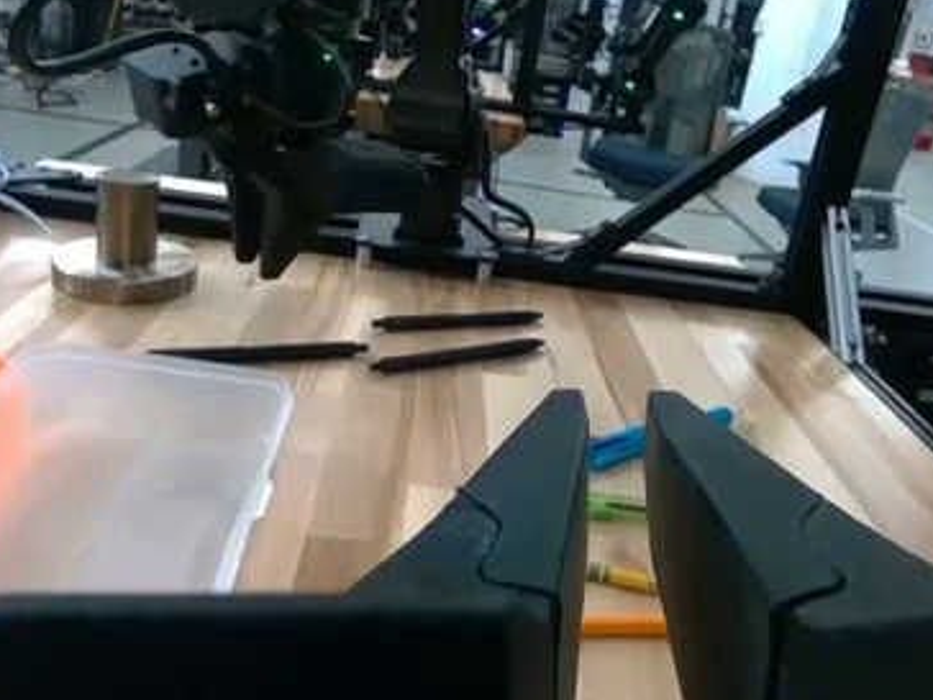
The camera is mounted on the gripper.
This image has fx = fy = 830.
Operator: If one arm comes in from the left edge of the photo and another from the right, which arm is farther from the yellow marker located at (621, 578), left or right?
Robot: left
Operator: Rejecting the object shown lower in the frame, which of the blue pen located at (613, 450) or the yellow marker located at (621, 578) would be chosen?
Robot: the blue pen
